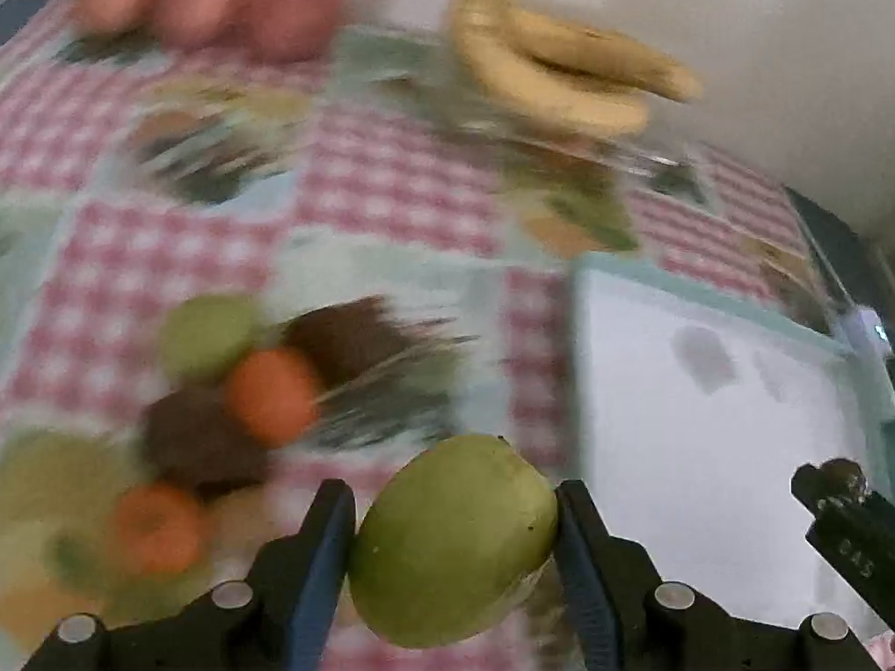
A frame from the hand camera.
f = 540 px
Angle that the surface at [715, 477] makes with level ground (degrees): 1
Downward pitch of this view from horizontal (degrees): 55
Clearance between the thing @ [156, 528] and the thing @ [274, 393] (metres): 0.04
